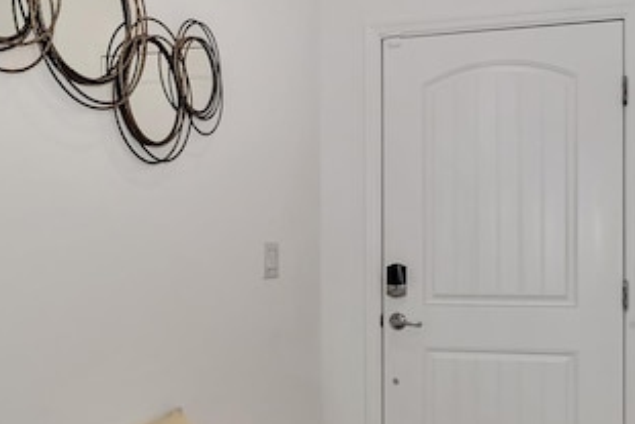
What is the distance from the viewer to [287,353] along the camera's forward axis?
2677 millimetres

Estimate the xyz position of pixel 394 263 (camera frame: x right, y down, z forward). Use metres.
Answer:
(0.30, 0.20, 2.95)

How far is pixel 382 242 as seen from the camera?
9.74 feet

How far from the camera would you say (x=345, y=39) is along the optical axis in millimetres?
3063

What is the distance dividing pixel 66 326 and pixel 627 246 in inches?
76.8

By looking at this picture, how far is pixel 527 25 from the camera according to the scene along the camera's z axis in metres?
2.81

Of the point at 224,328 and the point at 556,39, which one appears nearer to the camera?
the point at 224,328

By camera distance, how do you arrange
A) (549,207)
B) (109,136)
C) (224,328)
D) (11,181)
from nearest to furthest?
(11,181)
(109,136)
(224,328)
(549,207)

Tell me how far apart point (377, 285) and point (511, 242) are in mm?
544

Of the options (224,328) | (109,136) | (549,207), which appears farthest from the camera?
(549,207)

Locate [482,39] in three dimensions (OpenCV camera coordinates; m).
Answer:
(0.63, -0.65, 2.87)

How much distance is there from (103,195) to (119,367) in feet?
1.26

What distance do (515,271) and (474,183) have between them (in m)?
0.37

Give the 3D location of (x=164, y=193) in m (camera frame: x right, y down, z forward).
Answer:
(-0.38, -0.04, 1.95)

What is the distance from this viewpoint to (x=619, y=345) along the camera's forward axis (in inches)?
104

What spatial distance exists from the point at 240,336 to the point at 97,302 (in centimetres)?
71

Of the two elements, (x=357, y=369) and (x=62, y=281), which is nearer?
(x=62, y=281)

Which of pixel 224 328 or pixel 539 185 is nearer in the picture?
pixel 224 328

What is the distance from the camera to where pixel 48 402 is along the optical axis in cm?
150

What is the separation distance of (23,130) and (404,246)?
68.0 inches

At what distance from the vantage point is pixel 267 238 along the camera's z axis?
253cm

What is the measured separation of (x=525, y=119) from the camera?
280 centimetres

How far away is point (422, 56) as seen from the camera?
9.67 feet
